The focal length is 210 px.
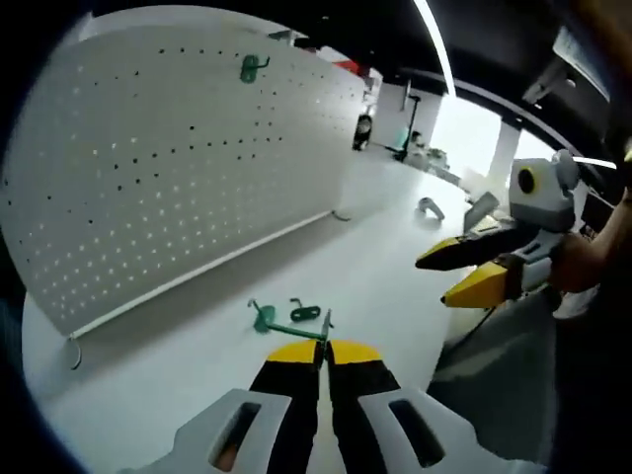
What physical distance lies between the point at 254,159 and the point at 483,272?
32.4 centimetres

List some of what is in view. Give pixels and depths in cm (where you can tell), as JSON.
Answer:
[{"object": "white pegboard", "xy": [178, 178], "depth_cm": 21.6}, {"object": "small metal bracket", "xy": [427, 203], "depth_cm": 74.9}, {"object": "green wire hook", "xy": [292, 332]}, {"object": "white table", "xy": [375, 267], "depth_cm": 41.3}]

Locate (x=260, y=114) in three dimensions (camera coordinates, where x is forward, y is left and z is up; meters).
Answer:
(0.263, 0.088, 0.190)

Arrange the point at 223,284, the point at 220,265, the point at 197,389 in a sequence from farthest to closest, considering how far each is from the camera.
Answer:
the point at 220,265, the point at 223,284, the point at 197,389

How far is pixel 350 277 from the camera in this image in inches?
14.75

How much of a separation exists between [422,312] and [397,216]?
1.297ft

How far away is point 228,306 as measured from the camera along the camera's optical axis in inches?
10.87

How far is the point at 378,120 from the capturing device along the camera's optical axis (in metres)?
4.366

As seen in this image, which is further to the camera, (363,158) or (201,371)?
(363,158)

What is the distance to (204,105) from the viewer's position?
0.627ft

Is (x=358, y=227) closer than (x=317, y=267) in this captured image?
No

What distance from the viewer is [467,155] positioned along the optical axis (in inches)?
152.91

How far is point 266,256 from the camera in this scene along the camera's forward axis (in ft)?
1.263

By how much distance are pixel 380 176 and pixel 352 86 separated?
75.0 centimetres

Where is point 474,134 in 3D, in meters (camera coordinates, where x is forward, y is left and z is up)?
(3.618, -3.827, 2.632)

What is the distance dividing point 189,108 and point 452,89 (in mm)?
5583

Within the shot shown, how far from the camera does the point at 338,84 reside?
0.343m

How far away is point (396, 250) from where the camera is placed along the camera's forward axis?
479mm
